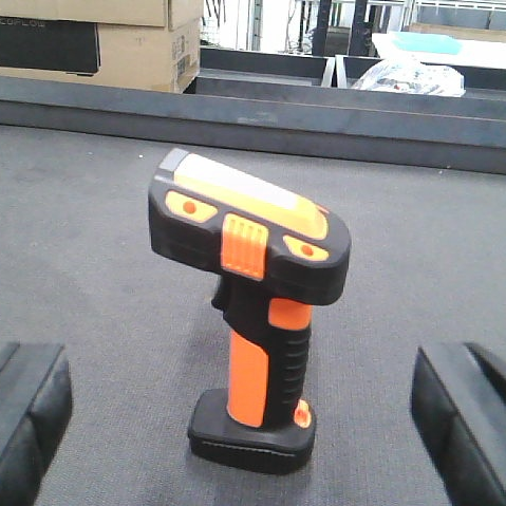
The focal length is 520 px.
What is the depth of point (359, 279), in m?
0.516
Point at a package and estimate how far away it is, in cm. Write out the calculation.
Location: (398, 76)
Edge pixels: (366, 72), (463, 80)
Size in pixels = √((463 − 366)² + (80 − 72)²) = 97 px
Actual size ≈ 26.5 cm
Distance = focal length × actual size / size in pixels = 520 × 26.5 / 97 = 142.1 cm
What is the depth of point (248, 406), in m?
0.315
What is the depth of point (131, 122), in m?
0.826
